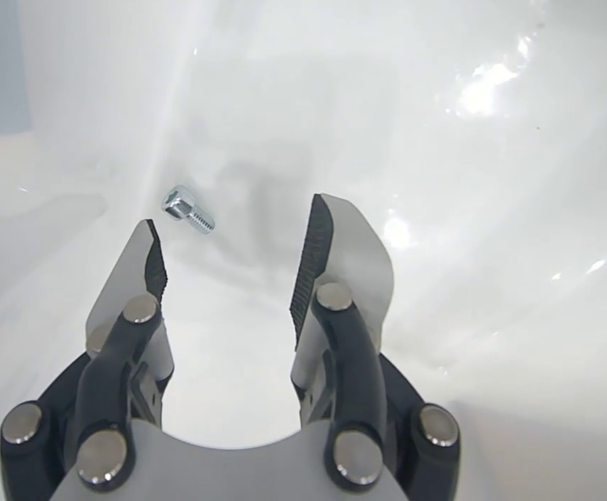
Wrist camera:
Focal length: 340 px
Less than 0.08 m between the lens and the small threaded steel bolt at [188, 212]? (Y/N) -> N.
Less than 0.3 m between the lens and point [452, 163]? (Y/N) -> Y.
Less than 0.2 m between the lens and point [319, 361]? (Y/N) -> Y.
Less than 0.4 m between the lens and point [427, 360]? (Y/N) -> Y.
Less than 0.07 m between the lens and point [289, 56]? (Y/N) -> N.
